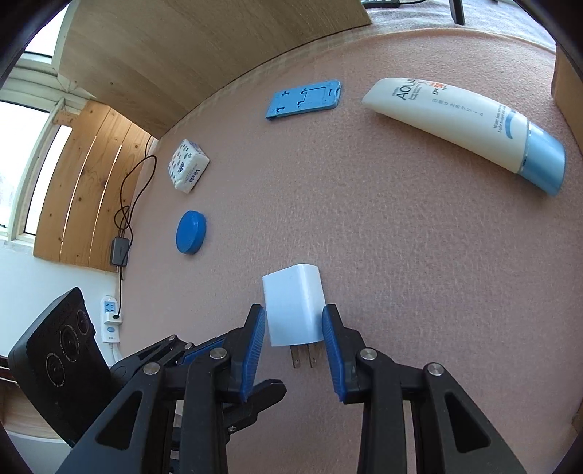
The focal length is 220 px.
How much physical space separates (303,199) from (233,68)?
0.952 ft

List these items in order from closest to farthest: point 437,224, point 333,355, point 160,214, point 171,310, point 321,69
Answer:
1. point 333,355
2. point 437,224
3. point 321,69
4. point 171,310
5. point 160,214

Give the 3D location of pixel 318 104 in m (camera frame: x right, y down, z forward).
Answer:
(0.023, -0.129, 0.164)

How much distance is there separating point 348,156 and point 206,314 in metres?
0.192

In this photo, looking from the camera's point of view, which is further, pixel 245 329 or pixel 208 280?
pixel 208 280

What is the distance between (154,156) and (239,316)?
46.0 centimetres

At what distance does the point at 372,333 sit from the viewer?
0.391 ft

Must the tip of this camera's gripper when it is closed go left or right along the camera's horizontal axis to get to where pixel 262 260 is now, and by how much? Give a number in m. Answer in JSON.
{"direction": "left", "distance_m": 0.025}

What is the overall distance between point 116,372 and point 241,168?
0.224m

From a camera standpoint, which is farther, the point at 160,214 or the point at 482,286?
the point at 160,214

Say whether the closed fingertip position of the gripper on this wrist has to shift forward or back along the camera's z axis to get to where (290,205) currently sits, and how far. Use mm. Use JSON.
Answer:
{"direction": "forward", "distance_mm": 40}

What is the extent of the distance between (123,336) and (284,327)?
503mm

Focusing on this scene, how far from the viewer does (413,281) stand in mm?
111

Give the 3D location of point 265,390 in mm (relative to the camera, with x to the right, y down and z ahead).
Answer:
(-15, 74, 104)

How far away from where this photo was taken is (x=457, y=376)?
8.4cm

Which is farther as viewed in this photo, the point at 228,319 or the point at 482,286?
the point at 228,319

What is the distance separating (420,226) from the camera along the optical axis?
0.113 m

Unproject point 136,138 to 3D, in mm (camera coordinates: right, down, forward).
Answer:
(-447, -328, 466)

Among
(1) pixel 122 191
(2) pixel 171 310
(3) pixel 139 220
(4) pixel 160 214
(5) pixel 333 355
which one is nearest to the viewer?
(5) pixel 333 355

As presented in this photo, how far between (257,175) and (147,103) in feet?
1.307

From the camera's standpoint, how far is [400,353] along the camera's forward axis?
10.7cm

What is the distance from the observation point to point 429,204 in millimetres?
111

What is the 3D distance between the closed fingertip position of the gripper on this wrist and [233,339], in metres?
0.048

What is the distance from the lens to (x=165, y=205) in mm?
318

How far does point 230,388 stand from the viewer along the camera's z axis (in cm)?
6.4

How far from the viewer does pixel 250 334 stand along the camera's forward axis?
0.091 metres

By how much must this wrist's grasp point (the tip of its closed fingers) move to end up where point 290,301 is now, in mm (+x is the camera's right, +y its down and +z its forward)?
(-2, -10, -6)
